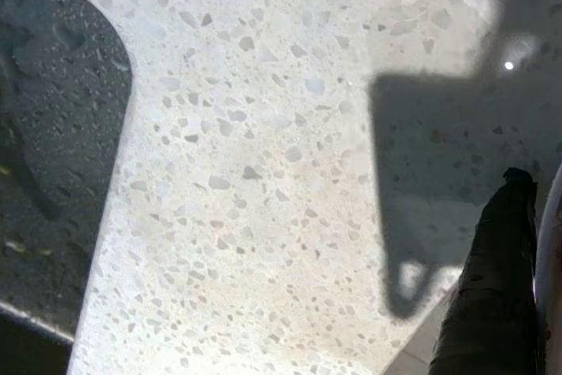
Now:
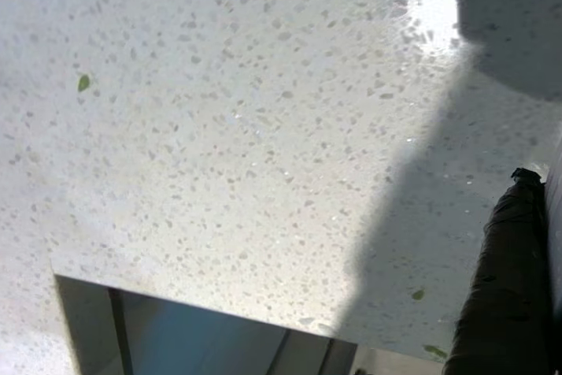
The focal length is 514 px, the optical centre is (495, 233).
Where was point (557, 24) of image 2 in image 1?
out of view
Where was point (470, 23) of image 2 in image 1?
out of view
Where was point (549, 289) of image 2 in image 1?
on the gripper
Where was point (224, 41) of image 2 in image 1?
out of view
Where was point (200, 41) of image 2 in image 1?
out of view
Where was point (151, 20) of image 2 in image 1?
out of view
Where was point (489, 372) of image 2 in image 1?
on the gripper
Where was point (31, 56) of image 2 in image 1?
out of view
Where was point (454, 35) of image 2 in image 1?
out of view
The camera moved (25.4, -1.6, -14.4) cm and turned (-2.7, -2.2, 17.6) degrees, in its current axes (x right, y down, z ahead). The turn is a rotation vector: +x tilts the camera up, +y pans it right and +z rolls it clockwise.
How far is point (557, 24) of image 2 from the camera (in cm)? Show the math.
Match in image 1: out of view, so can't triangulate
Estimated depth ≈ 21.6 cm
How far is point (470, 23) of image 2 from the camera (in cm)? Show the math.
Match in image 1: out of view, so can't triangulate
Estimated depth ≈ 21.4 cm
